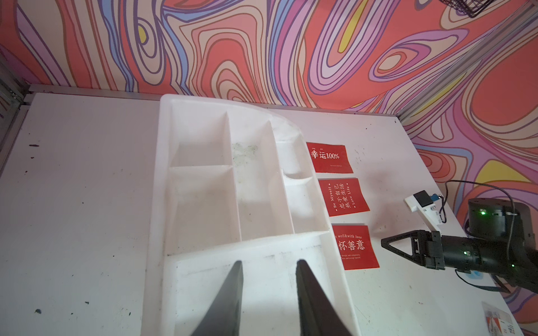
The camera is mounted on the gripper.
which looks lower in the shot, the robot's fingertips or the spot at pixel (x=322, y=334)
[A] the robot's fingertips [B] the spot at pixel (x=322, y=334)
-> B
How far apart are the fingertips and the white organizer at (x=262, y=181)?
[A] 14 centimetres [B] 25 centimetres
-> A
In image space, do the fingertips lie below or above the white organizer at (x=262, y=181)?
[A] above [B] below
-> B
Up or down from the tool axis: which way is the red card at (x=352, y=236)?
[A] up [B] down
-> B
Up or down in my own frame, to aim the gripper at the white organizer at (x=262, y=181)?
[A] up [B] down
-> B
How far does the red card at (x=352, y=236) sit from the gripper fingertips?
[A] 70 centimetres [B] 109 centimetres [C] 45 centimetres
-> C
